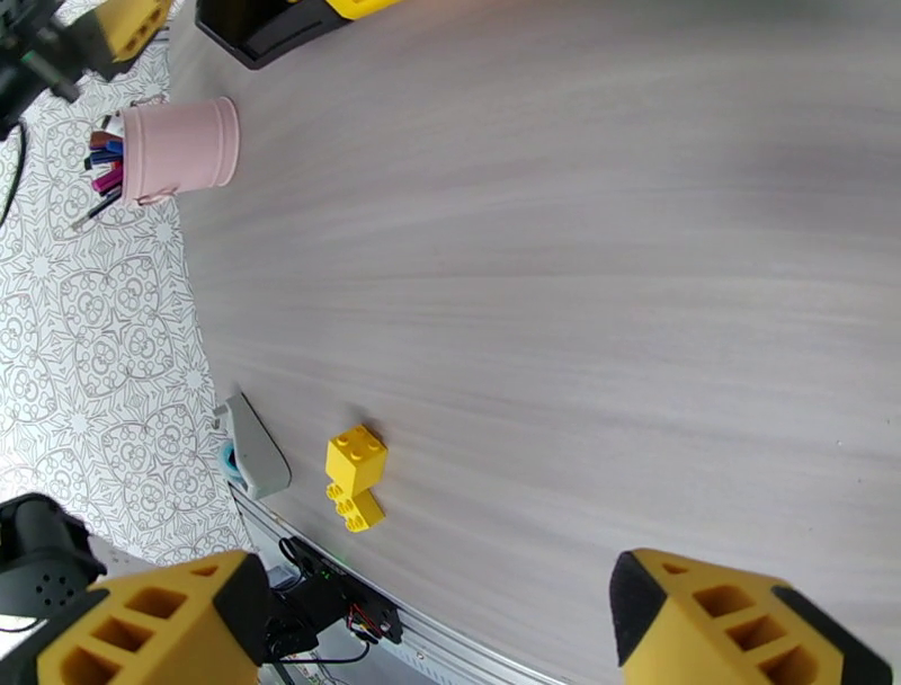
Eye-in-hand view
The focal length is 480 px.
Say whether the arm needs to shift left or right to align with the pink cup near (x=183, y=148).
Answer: Left, judging by the image.
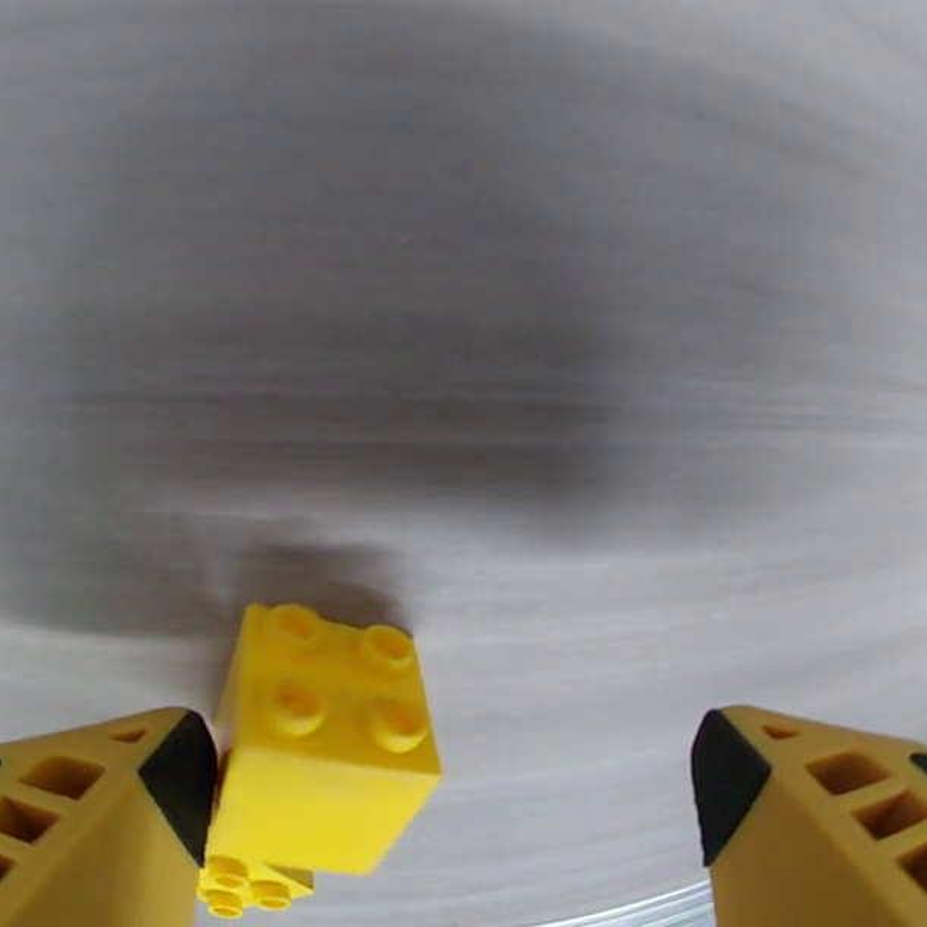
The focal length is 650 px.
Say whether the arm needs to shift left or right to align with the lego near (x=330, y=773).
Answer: Left, judging by the image.
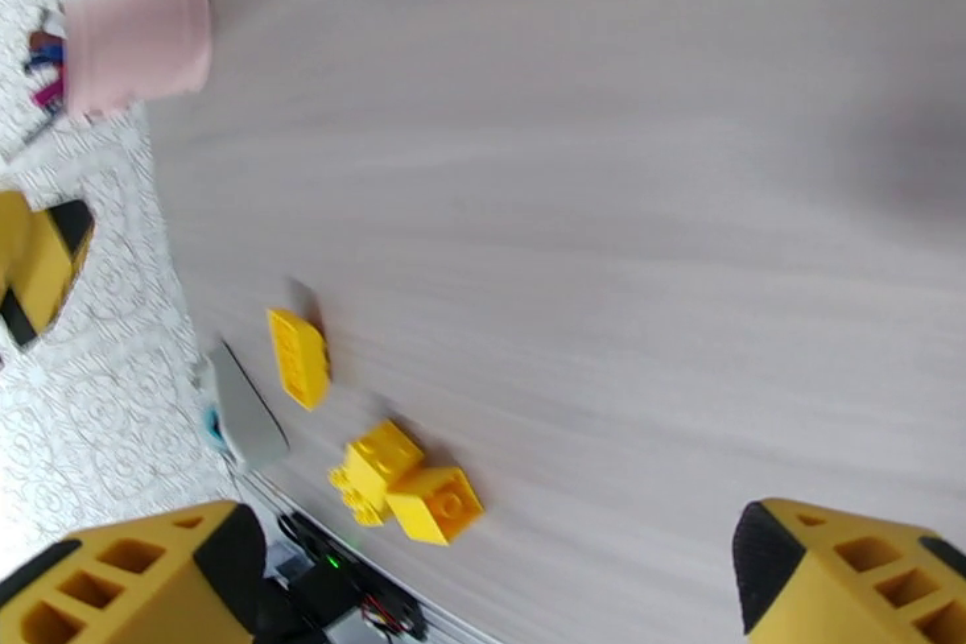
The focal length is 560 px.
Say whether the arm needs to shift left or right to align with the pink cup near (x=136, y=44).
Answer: Left, judging by the image.
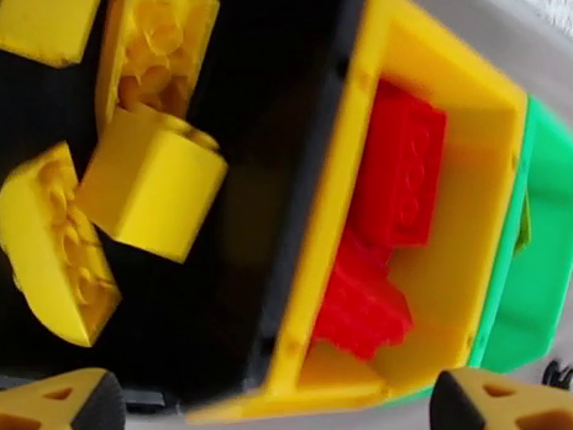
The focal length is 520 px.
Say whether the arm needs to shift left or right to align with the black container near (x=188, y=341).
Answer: Left, judging by the image.
